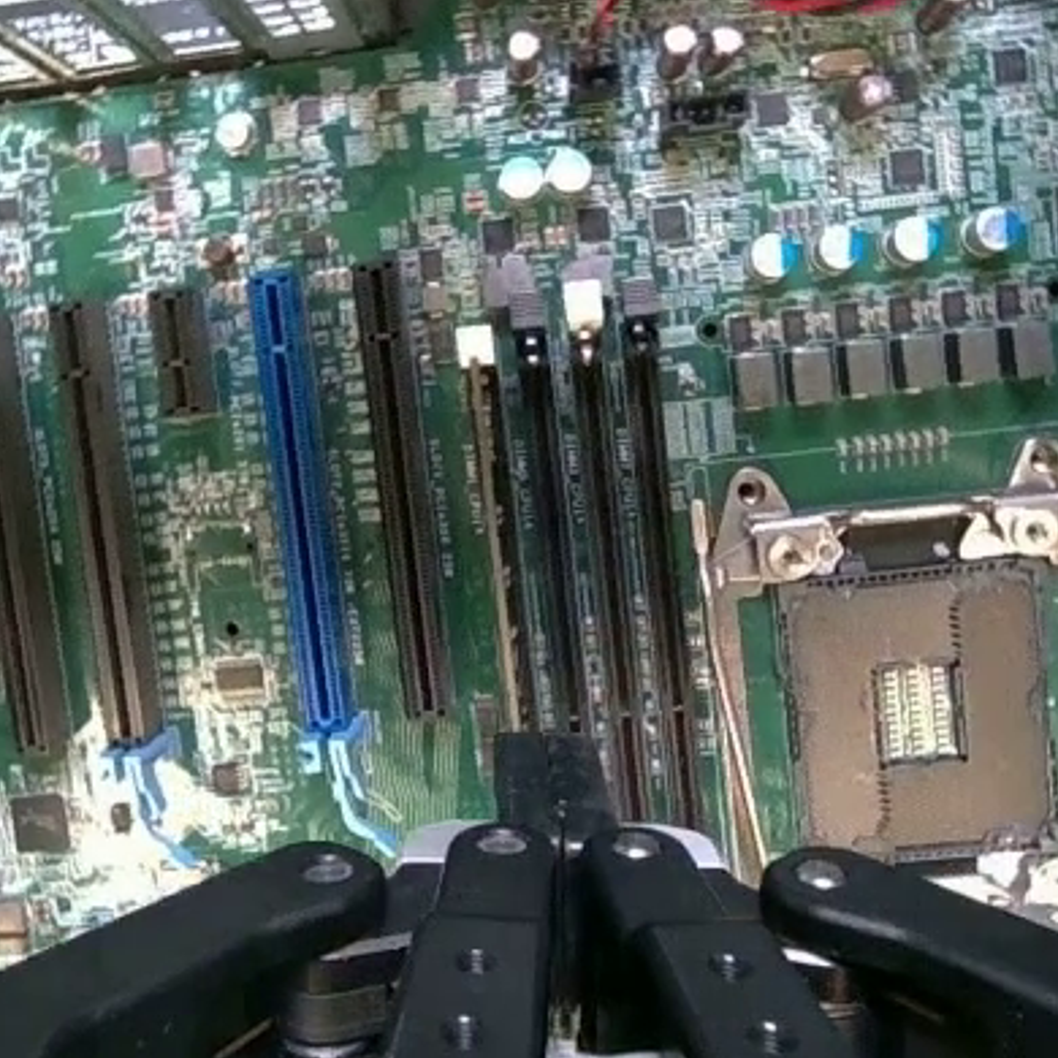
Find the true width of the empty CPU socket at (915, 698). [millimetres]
47 millimetres
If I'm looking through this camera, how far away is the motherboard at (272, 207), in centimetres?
21.3 centimetres
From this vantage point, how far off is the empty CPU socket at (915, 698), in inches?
8.2 inches
